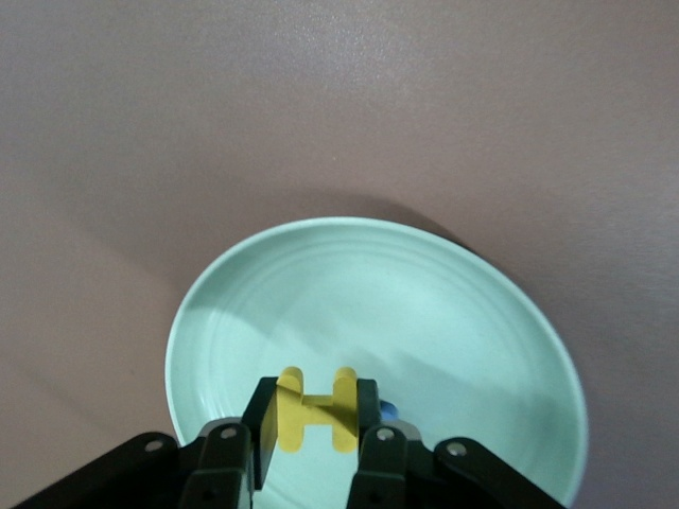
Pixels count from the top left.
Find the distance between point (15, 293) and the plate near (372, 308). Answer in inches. 9.3 inches.
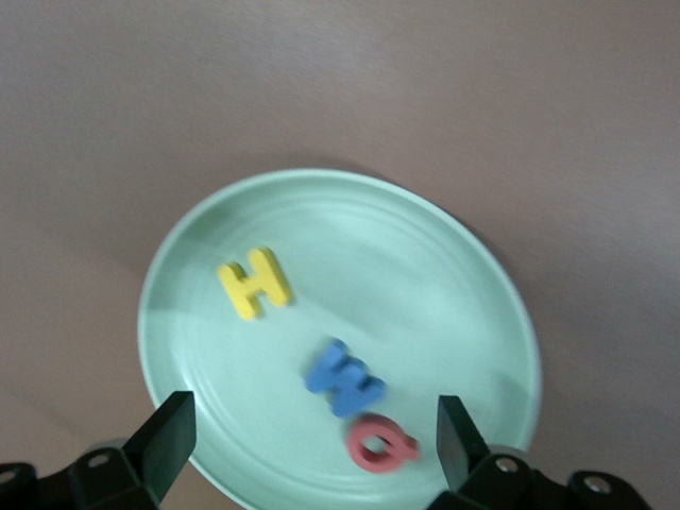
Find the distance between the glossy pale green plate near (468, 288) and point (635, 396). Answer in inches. 3.9 inches.
